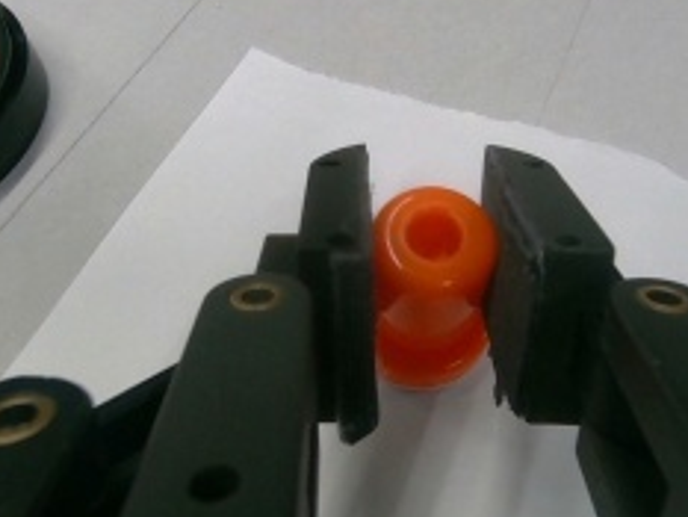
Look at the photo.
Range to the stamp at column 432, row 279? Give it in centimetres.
9.2
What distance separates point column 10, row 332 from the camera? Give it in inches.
4.8
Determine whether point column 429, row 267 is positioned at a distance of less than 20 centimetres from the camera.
yes
